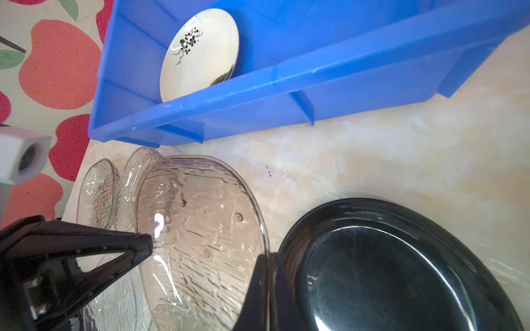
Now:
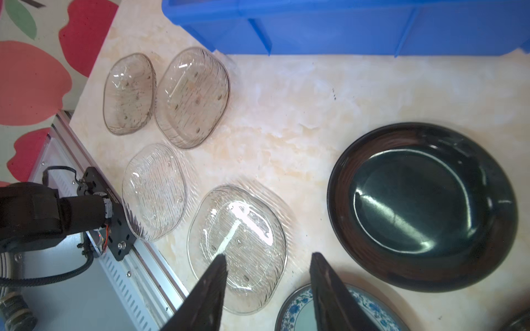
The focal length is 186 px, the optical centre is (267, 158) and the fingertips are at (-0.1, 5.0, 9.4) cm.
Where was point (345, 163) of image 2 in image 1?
[286, 253]
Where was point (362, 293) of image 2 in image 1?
out of view
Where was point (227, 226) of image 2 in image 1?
out of view
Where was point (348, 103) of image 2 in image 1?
[283, 178]
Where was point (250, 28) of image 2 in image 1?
[166, 131]
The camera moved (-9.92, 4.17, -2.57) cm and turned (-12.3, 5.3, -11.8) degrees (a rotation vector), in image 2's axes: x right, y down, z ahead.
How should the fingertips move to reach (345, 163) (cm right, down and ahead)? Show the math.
In image 1: (286, 253)
Lens distortion: small
Corrected for the turn = (286, 253) rotated by (12.3, -5.3, 11.8) degrees = (254, 207)
Disparity in x = 254 − 345 = -91 px
Pixels from centre = 254 − 267 = -13 px
Depth = (focal length × move right − pixels from centre × move ahead) / disparity = (186 × (-9.92) − (-13) × (-2.57)) / (-91) = (-1845.12 − 33.41) / (-91) = -1878.53 / (-91) = 20.6 cm
Right of the camera = (x − centre x) × depth / focal length = (345 − 267) × 20.6 / 186 = 8.6 cm
Down from the camera = (y − centre y) × depth / focal length = (163 − 158) × 20.6 / 186 = 0.6 cm
From the fingertips = (right, down, depth) − fingertips = (8.6, 0.6, 20.6) − (-0.1, 5.0, 9.4) = (8.7, -4.4, 11.2) cm
Between the fingers? no
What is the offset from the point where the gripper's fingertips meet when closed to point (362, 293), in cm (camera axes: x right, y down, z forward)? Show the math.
In image 1: out of view, so can't triangulate
Depth ≈ 19.3 cm
Right of the camera ≈ 9.8 cm
Down from the camera ≈ 13.1 cm
From the fingertips = (right, down, depth) − fingertips = (9.8, 13.1, 19.3) − (-0.1, 5.0, 9.4) = (9.9, 8.1, 9.9) cm
Between the fingers? no
